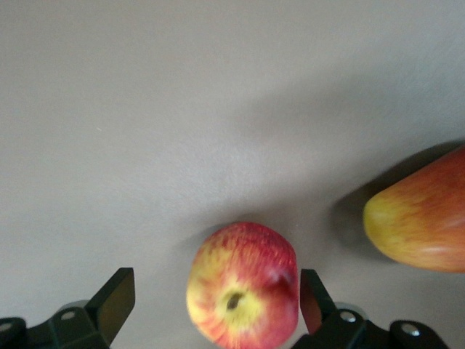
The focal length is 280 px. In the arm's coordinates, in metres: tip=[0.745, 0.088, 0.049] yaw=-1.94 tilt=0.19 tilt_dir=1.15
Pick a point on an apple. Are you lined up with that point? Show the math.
Apple: pixel (243, 286)
Where the gripper would land: (217, 284)
Gap right in the image: about 0.017 m
Gap up in the image: about 0.006 m
Image right, in the arm's axes = (cos(yaw), sin(yaw)) = (cos(-1.94), sin(-1.94)) = (-0.361, -0.933)
Image up, in the arm's axes = (-sin(yaw), cos(yaw)) = (0.933, -0.361)
Move = gap right * image right + gap up * image up = 0.017 * (-0.361, -0.933) + 0.006 * (0.933, -0.361) = (-0.001, -0.018) m
Target = tip + move = (0.745, 0.088) + (-0.001, -0.018) = (0.744, 0.070) m
Distance to move = sqrt((-0.001)^2 + (-0.018)^2) = 0.018 m
Lined up (within 0.02 m)? 0.018 < 0.02, so yes
